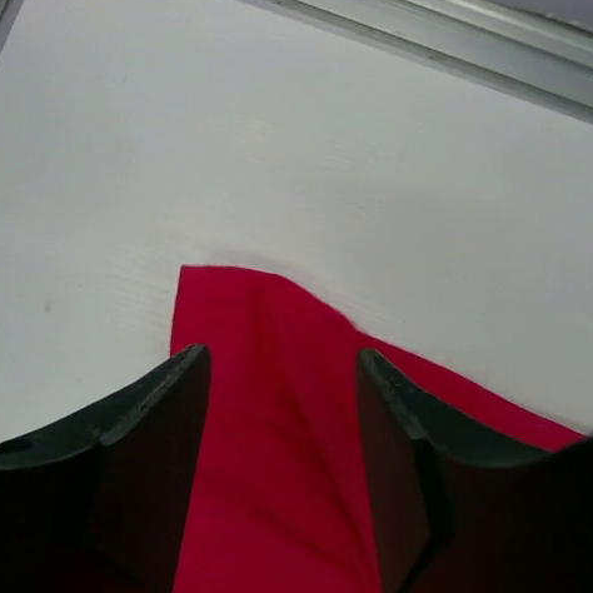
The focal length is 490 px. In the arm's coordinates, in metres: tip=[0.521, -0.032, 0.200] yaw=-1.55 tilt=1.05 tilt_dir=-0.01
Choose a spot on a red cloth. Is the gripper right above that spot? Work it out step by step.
Red cloth: pixel (278, 512)
Going straight down, the gripper lands at: (275, 368)
Offset right in the image ~ 0.003 m
Offset up in the image ~ -0.089 m
Image right, in the arm's axes = (cos(yaw), sin(yaw)) = (cos(-1.55), sin(-1.55)) = (0.021, -1.000)
Image up, in the arm's axes = (-sin(yaw), cos(yaw)) = (1.000, 0.021)
Move = offset right * image right + offset up * image up = 0.003 * (0.021, -1.000) + (-0.089) * (1.000, 0.021) = (-0.089, -0.005) m
New position = tip + move = (0.521, -0.032) + (-0.089, -0.005) = (0.432, -0.037) m
Distance to move = sqrt((-0.089)**2 + (-0.005)**2) = 0.089 m
Lined up (within 0.02 m)? 0.089 >= 0.02, so no
